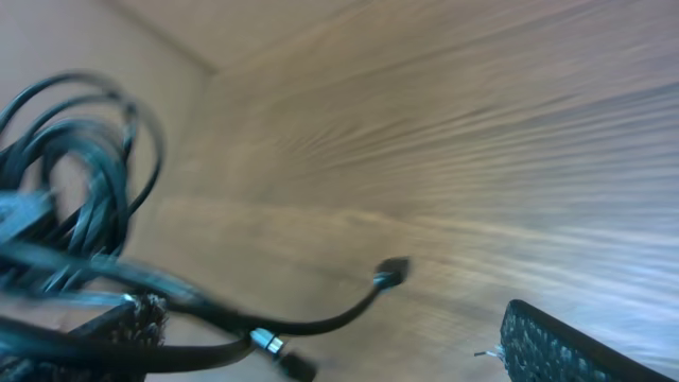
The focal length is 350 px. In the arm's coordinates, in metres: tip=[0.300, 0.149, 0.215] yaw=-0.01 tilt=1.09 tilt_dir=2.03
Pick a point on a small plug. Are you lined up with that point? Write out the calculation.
Small plug: at (393, 272)
Spot straight below the gripper: (540, 351)
Error right in the image ~ -0.120 m
Error up in the image ~ 0.078 m
Image right, in the arm's axes = (cos(yaw), sin(yaw)) = (cos(-0.01), sin(-0.01)) = (1.000, -0.010)
Image up, in the arm's axes = (-sin(yaw), cos(yaw)) = (0.010, 1.000)
Move = error right * image right + error up * image up = -0.120 * (1.000, -0.010) + 0.078 * (0.010, 1.000) = (-0.119, 0.079) m
Goal = tip + move = (0.300, 0.149) + (-0.119, 0.079) = (0.181, 0.228) m
Length of the move = sqrt((-0.119)**2 + 0.079**2) = 0.143 m
Lined up (within 0.02 m)? 0.143 >= 0.02, so no
